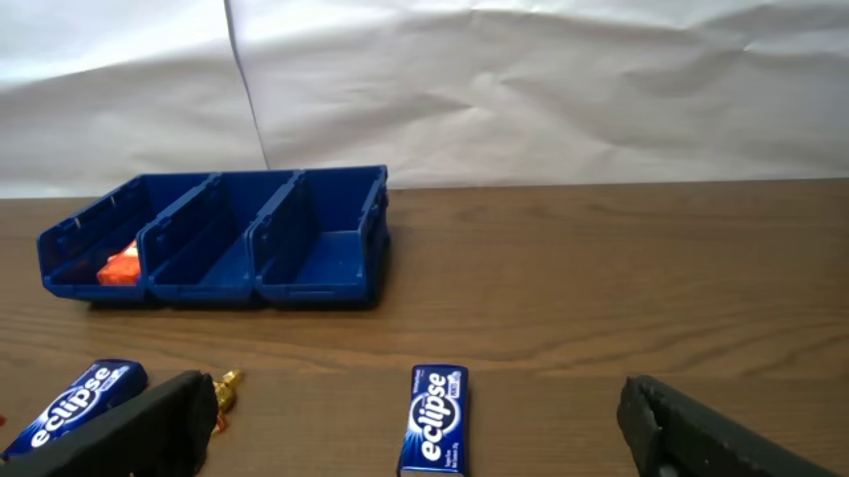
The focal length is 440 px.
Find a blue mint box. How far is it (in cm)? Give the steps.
Pixel: (434, 448)
Endpoints: (407, 420), (467, 420)
Size in pixels = 467 − 407 = 60 px
Physical size ≈ 3.5 cm
Depth = focal length × physical size / size in pixels = 440 × 3.5 / 60 = 25.7 cm
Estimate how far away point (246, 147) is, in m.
0.580
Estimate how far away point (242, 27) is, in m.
0.502
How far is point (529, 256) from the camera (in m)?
0.453
